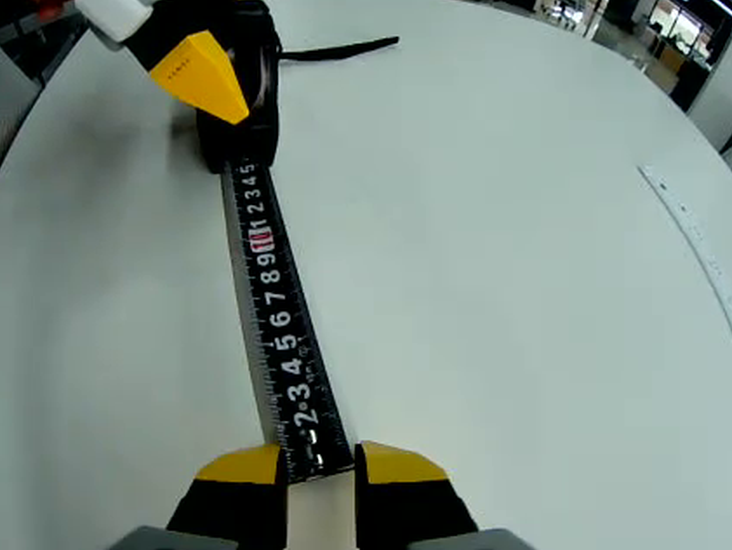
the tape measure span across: 2.6 centimetres.
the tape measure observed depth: 12.1 centimetres.
